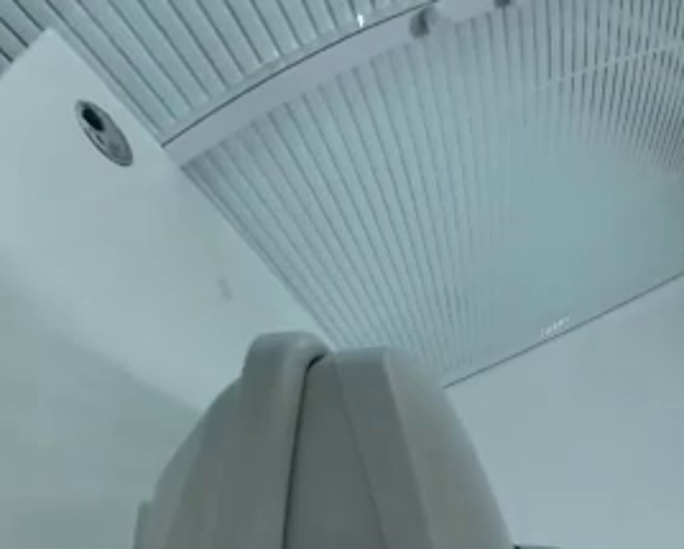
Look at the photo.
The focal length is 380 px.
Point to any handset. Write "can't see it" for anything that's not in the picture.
can't see it

